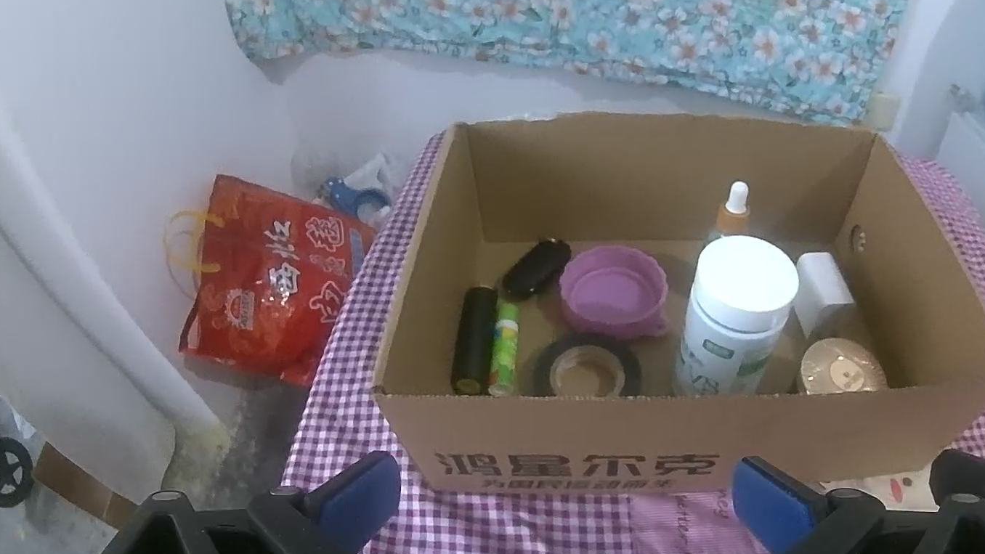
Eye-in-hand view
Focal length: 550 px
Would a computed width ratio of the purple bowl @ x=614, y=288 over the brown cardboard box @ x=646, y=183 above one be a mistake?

yes

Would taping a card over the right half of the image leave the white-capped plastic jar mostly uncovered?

no

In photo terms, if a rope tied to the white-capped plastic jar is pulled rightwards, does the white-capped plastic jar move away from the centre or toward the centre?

away from the centre

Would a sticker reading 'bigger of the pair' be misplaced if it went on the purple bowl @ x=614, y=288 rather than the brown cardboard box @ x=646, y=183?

yes

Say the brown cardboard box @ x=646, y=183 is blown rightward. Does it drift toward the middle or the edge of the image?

the edge

